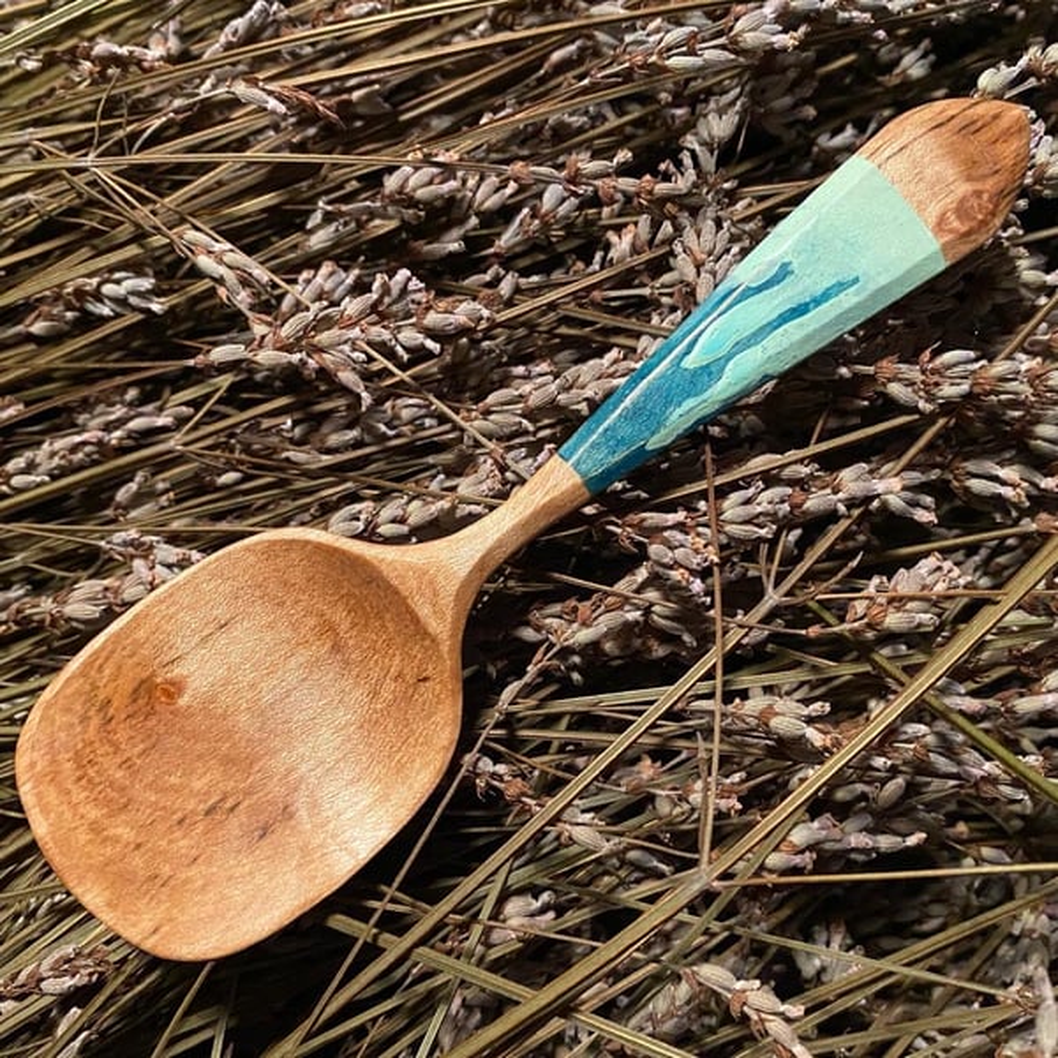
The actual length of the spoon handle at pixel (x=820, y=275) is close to 8.0 centimetres.
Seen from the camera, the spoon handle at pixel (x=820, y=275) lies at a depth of 24.7 centimetres.
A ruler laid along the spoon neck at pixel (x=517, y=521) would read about 2.2 centimetres.
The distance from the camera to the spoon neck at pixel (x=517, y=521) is 25.1 centimetres.
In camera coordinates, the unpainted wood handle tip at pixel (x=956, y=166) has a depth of 24.5 centimetres.
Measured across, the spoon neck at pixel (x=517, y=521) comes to 0.6 centimetres.
